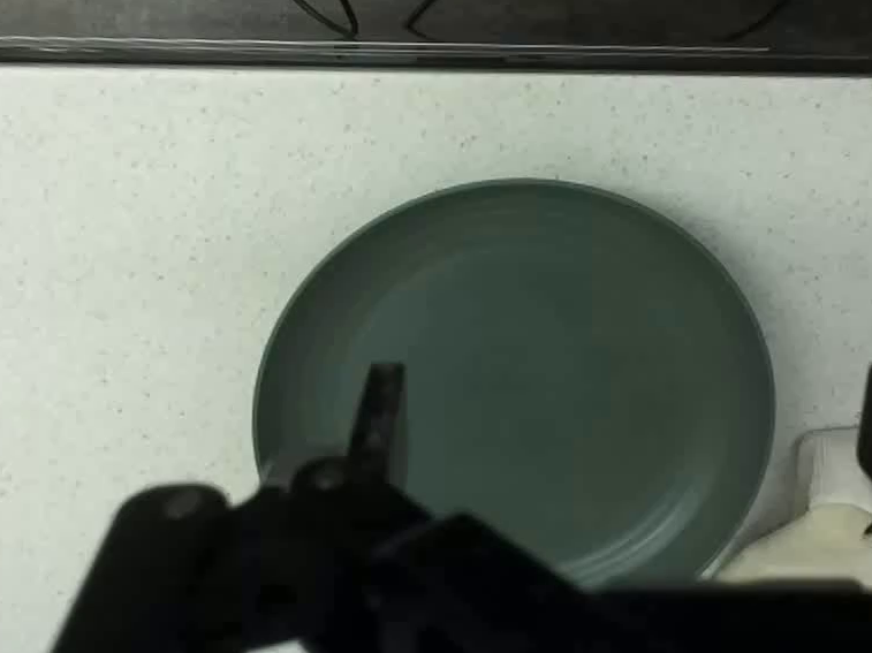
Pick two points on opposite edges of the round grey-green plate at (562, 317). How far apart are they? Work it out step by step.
Physical size: about 24.5 cm
Edge pixels: (304, 282), (767, 451)
Size in the image = sqrt((767 - 304)^2 + (451 - 282)^2) = 493 px
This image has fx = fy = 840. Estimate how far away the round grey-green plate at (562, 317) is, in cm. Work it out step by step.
Distance = focal length * physical size / size in the image = 840 * 24.5 / 493 = 41.7 cm
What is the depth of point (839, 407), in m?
0.45
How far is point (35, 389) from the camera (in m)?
0.44
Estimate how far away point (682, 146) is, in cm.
40.0
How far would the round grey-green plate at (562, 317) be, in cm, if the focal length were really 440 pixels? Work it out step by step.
Distance = focal length * physical size / size in the image = 440 * 24.5 / 493 = 21.9 cm
